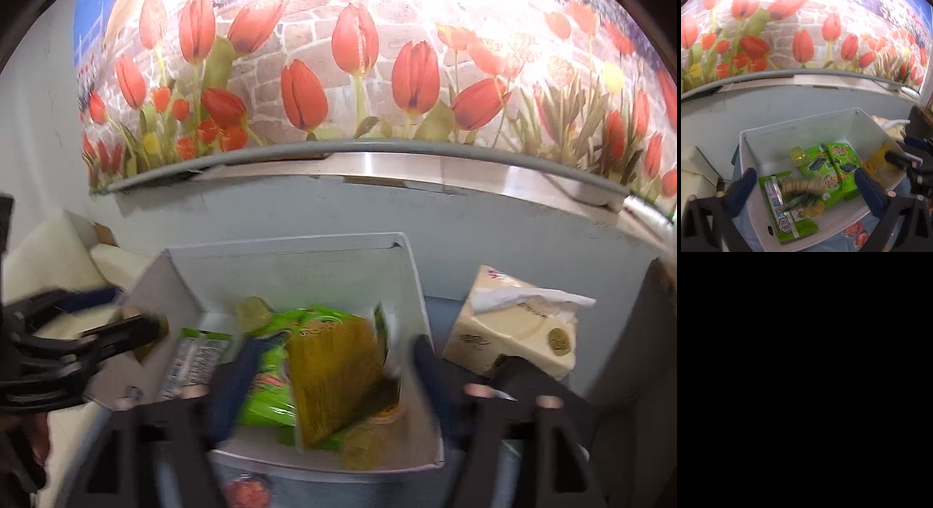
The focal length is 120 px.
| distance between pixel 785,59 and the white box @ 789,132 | 200 millimeters |
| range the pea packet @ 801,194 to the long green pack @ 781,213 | 64 millimeters |
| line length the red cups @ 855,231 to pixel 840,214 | 54 millimeters |
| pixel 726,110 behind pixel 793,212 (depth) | 185 millimeters |
